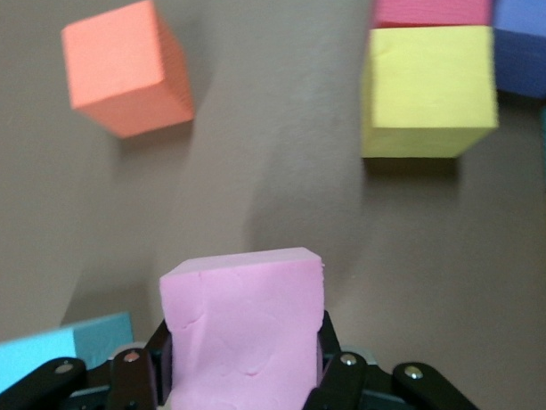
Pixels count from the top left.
**distance the surface at x=269, y=93 and the surface at x=499, y=135
Round it. Say it as you would aloud.**
Seventeen centimetres

**I want to know how far the surface at x=106, y=50 is from the camera. Round it. Say it as you would aloud.**
Twenty-two centimetres

**How far does the camera sit from the pink block seen at x=243, y=337? Round it. Say it as you would aloud.**
Thirteen centimetres

**What's the distance from my viewpoint to the surface at x=499, y=135? Round it. Say it as you would aloud.**
Twenty-four centimetres

**How far is the surface at x=66, y=254 from me, looking through this camera? Round it. Say it as you would aloud.**
Twenty-seven centimetres

**Find the depth of the surface at x=269, y=93. Round it. Say it as you would aloud.**
Twenty-seven centimetres

**I'd like to know the distance between the surface at x=193, y=70 and the pink block seen at x=243, y=337. Round it. Say it as you would aloud.**
Twenty-two centimetres

